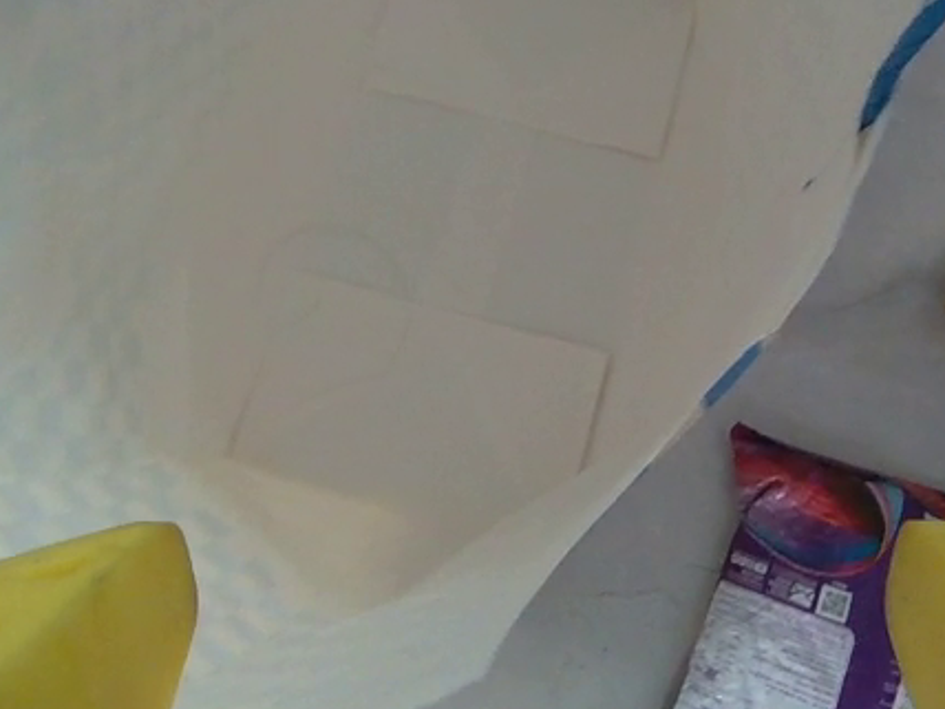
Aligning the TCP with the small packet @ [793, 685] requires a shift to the right.
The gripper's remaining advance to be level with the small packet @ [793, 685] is 157 mm.
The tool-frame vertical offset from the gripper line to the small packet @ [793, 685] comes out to 230 mm down.
